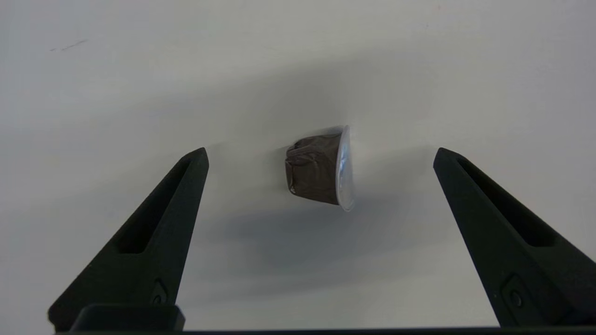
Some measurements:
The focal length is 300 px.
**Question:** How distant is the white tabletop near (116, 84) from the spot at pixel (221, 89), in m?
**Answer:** ~0.046 m

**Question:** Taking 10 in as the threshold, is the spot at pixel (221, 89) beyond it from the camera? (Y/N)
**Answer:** N

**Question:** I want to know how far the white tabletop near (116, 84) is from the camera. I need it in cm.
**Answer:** It's 13.0 cm away.

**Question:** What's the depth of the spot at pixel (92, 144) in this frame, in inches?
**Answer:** I'd say 5.4 in.

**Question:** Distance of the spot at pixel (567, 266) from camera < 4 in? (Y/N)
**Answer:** Y

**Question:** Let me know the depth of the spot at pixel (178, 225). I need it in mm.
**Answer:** It's roughly 89 mm from the lens.

